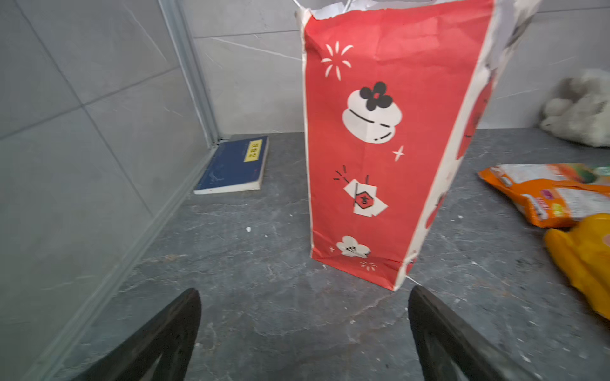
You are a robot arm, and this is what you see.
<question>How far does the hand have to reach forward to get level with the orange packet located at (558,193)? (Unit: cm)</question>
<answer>19.8</answer>
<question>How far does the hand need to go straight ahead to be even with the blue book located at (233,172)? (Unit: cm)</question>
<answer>34.5</answer>
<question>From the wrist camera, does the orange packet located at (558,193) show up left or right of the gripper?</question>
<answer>right</answer>
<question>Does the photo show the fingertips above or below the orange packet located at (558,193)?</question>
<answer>below</answer>
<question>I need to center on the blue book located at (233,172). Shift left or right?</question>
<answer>left</answer>
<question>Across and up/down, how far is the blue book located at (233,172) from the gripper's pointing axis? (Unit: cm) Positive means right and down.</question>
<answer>-14.3, 9.8</answer>
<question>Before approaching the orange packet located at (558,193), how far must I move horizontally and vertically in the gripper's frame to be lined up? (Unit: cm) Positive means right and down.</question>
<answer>36.4, 6.5</answer>
